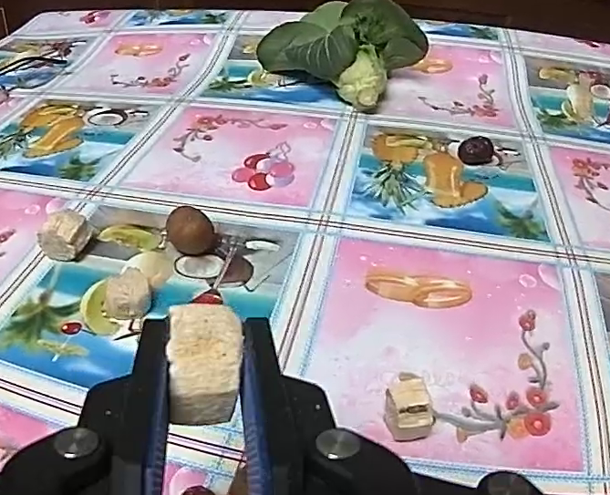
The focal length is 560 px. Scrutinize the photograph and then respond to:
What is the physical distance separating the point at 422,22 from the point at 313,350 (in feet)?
1.395

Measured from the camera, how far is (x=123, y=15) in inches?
23.52

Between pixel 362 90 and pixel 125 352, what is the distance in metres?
0.275

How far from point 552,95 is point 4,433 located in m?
0.489

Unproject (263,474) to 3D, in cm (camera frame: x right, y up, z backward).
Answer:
(-0.5, -3.3, -7.7)

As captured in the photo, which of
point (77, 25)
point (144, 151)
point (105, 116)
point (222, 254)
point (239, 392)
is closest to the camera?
point (239, 392)

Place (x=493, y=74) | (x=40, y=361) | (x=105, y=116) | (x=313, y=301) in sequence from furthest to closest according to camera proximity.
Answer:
(x=493, y=74) > (x=105, y=116) > (x=313, y=301) > (x=40, y=361)

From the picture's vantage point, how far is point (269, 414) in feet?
0.290

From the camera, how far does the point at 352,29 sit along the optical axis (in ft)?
1.413

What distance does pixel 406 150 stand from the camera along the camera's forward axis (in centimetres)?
38.7

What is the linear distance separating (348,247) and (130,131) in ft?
0.679

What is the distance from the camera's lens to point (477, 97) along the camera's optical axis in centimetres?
46.4

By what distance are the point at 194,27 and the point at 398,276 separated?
40.7cm

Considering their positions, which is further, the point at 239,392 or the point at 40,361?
the point at 40,361

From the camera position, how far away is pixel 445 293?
0.272 m

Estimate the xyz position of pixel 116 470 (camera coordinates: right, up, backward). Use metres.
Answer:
(-0.026, -0.033, -0.074)

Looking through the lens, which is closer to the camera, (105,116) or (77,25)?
(105,116)

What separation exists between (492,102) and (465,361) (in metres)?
0.294

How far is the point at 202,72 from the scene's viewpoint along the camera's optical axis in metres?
0.499

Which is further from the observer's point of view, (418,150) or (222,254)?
(418,150)

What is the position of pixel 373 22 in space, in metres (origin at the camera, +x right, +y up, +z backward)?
(0.061, 0.182, -0.434)

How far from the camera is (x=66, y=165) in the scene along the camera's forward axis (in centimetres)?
36.1

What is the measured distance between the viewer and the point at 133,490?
7.1 cm
